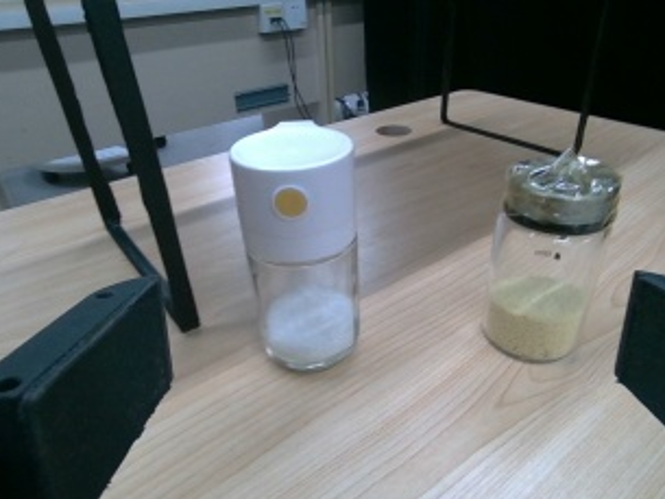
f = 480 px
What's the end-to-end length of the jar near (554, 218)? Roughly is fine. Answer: 13 centimeters
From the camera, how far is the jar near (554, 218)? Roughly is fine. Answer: 24 centimeters
